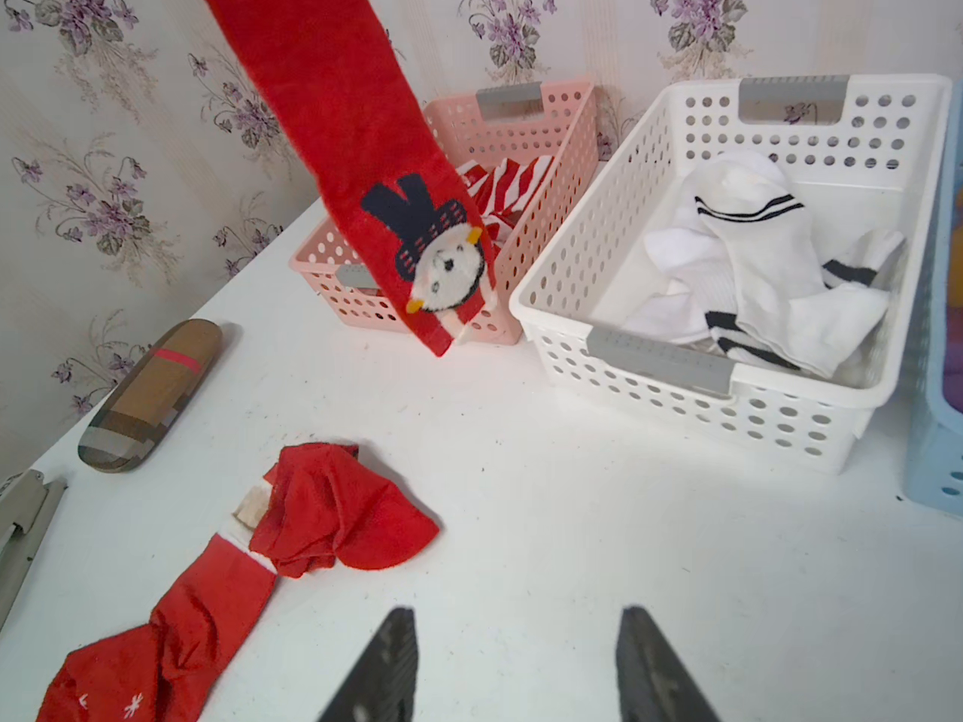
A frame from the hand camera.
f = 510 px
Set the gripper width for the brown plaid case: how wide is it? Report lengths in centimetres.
Probably around 6 cm.
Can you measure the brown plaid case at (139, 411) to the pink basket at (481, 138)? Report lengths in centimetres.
Just about 45 cm.
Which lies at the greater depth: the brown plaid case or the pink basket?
The pink basket is more distant.
